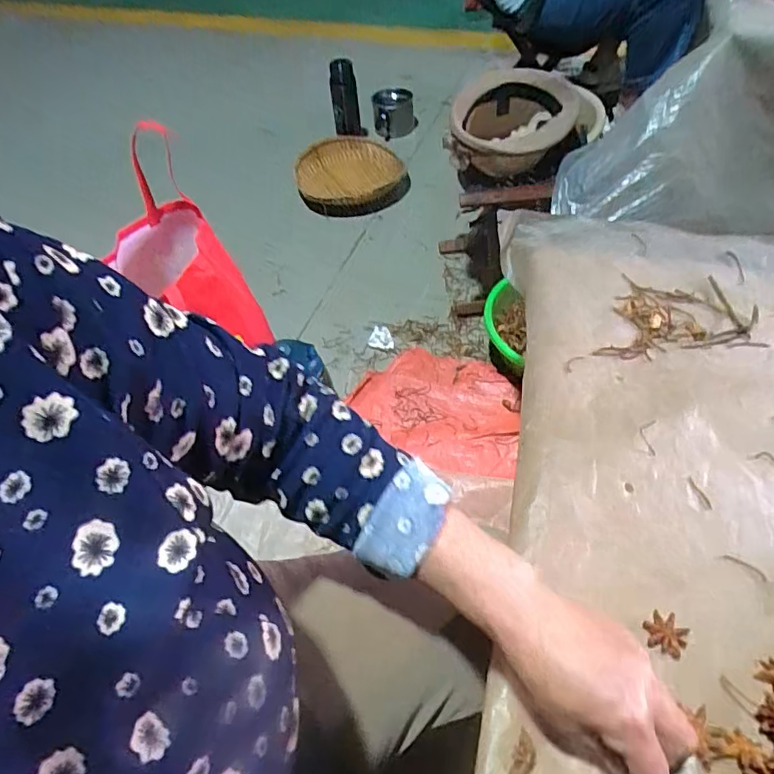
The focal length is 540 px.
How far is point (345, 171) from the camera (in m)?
1.579
